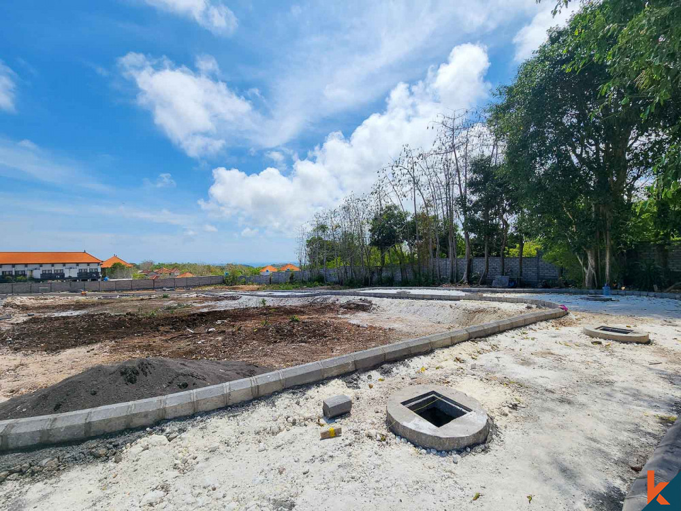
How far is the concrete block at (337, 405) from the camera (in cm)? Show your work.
Endpoints: (322, 406), (351, 406)
Physical size ≈ 24.9 cm
Size in the image = 351 - 322 = 29 px
Focal length ≈ 300 px
Distance from the camera = focal length · physical size / size in the image = 300 · 24.9 / 29 = 257.6 cm
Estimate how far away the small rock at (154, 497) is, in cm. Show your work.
Endpoints: (140, 501), (166, 493)
Physical size ≈ 15.2 cm
Size in the image = √((166 - 140)² + (501 - 493)²) = 27 px
Distance from the camera = focal length · physical size / size in the image = 300 · 15.2 / 27 = 168.9 cm
